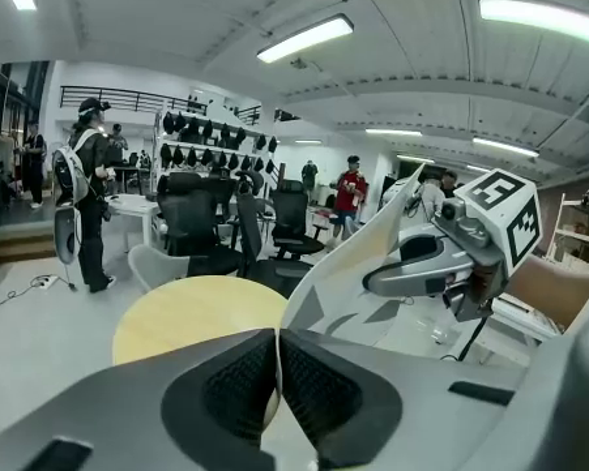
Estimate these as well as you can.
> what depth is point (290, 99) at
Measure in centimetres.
The estimated depth of point (290, 99) from the camera is 373.4cm.
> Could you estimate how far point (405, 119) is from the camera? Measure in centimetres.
The camera sees point (405, 119) at a depth of 385.0cm.
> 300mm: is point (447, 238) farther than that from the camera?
No.
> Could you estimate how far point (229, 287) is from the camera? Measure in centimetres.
The depth of point (229, 287) is 76.0cm.
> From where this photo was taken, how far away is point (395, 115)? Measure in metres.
The distance from the camera to point (395, 115) is 3.776m.
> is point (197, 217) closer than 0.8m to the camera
No.
